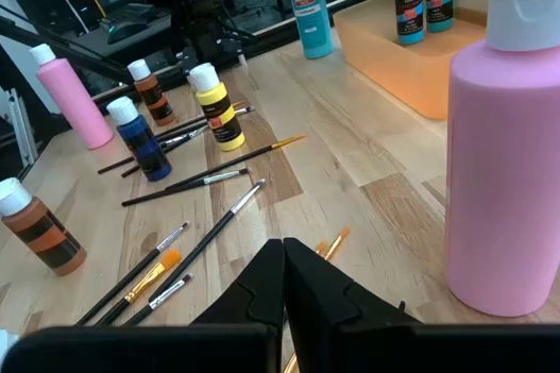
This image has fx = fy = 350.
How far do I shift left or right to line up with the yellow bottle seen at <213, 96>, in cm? 5.6 centimeters left
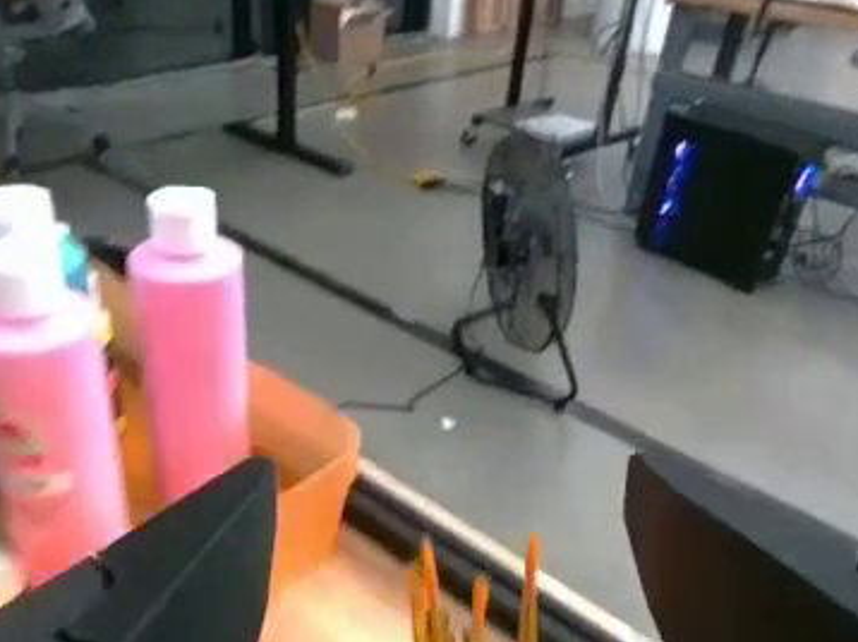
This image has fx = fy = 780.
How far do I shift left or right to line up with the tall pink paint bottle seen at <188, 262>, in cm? 9.8 centimeters left
